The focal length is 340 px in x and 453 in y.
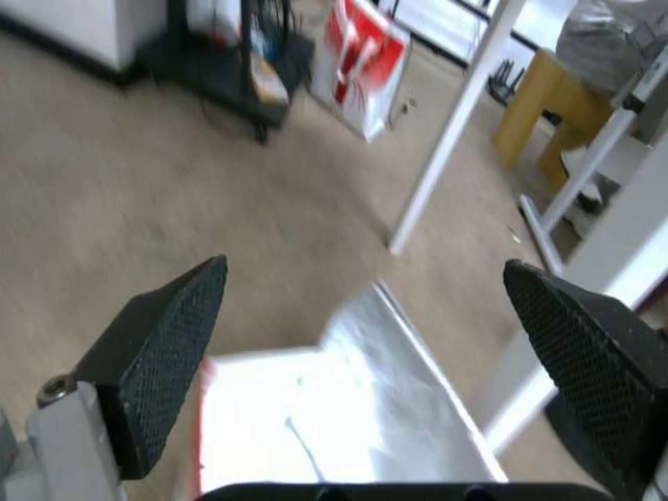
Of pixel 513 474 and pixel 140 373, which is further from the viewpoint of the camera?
pixel 513 474

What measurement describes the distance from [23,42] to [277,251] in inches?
30.57

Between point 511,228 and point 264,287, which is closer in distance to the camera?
point 264,287

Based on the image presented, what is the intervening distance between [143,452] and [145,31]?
1.11 meters

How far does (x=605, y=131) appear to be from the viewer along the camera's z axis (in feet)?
3.74

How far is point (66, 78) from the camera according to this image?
0.84 m

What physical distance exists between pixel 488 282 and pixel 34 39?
52.11 inches

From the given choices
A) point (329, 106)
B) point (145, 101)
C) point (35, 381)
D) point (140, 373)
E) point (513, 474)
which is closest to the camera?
point (140, 373)

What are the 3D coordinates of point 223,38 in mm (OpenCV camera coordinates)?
(-352, -512, 1062)

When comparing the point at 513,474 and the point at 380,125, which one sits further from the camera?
the point at 380,125

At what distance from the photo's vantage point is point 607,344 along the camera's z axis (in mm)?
80

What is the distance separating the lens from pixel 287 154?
1.02 metres

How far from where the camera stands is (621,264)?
26.6 centimetres

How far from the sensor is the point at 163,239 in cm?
67.4

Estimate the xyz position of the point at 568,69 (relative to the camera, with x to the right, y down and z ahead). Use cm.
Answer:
(108.0, -63.8, 153.8)

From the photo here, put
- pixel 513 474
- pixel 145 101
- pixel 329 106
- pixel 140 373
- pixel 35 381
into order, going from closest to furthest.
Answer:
pixel 140 373
pixel 35 381
pixel 513 474
pixel 145 101
pixel 329 106

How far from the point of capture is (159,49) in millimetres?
944

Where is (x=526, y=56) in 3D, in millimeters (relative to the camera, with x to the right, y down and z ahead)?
(1474, -1143, 2566)

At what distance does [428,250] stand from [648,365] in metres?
0.96

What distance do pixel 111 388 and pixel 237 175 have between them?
85.8 centimetres

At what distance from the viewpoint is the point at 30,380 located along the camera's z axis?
0.45m

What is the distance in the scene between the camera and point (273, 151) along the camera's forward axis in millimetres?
998

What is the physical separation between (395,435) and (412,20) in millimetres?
2757
